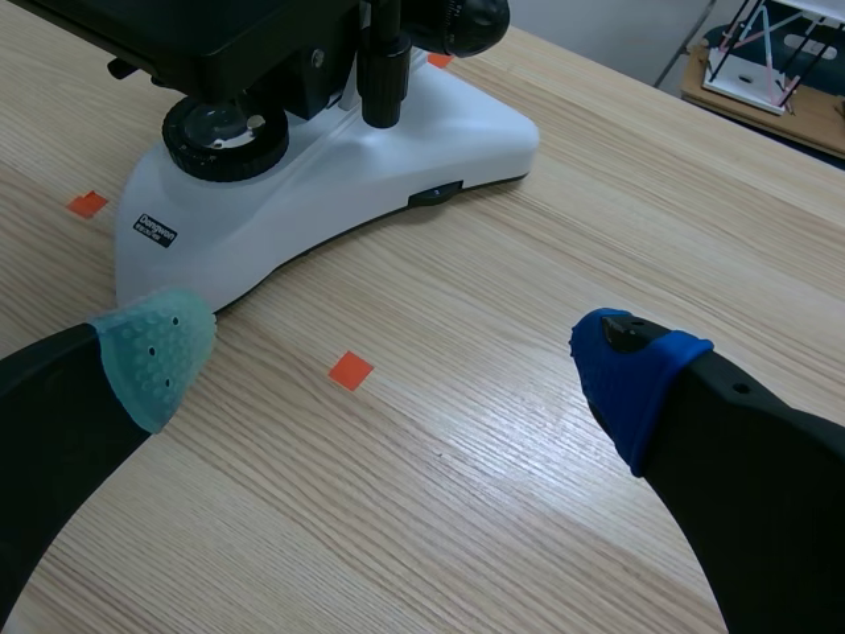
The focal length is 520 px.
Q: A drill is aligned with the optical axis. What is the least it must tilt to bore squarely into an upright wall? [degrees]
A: Roughly 59°.
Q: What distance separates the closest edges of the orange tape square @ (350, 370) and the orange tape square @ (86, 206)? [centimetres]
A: Roughly 20 centimeters.
